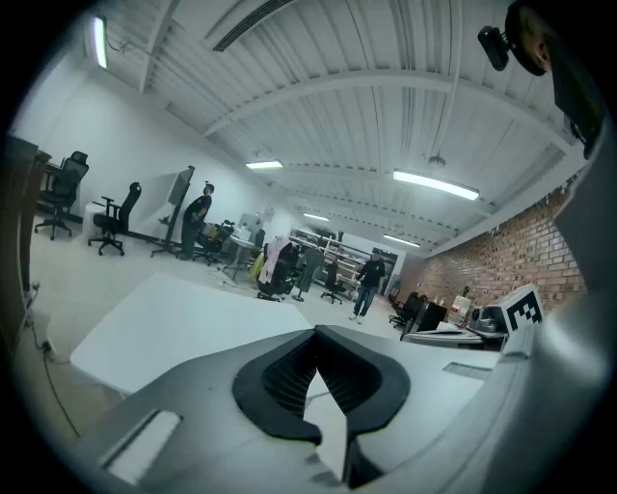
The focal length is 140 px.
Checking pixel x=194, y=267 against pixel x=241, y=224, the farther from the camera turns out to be pixel x=241, y=224.
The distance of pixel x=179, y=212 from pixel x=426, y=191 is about 4.9 m.
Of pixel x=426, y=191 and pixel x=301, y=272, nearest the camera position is pixel x=426, y=191.
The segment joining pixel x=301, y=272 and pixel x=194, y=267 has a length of 2.1 m.
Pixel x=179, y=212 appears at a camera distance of 2.5 m.
